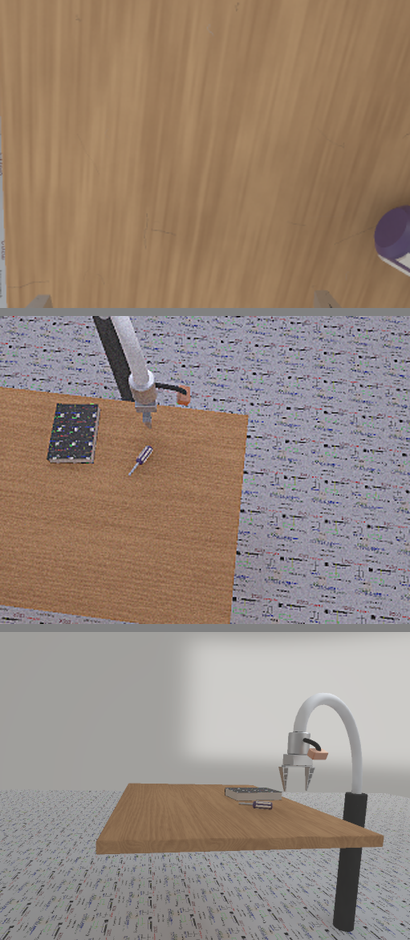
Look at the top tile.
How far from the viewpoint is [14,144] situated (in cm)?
19.3

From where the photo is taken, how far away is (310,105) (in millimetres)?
183

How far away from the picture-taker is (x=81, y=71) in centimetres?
18.0

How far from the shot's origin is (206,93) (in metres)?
0.18

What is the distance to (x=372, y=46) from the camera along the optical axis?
0.17 meters

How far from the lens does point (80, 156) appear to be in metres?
0.20

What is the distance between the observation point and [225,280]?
0.721ft

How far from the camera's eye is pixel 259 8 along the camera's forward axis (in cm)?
16.9

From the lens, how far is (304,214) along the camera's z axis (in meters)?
0.20

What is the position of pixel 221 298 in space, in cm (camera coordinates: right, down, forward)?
(0.8, 7.0, 22.4)
